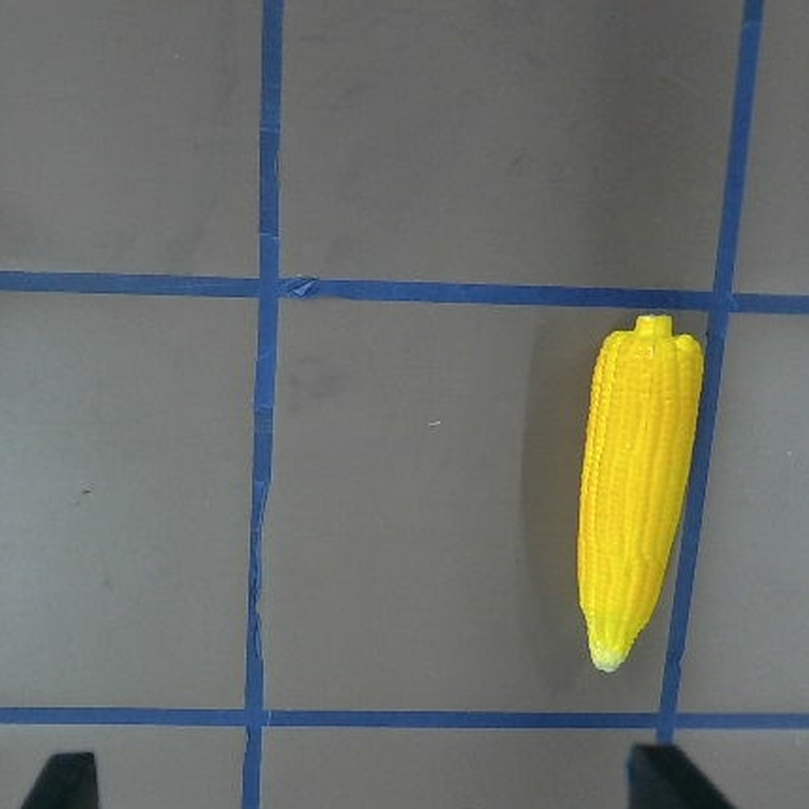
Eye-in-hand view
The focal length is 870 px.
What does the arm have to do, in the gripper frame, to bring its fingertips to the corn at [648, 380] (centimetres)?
15.4 centimetres right, 6.6 centimetres up and 26.5 centimetres forward
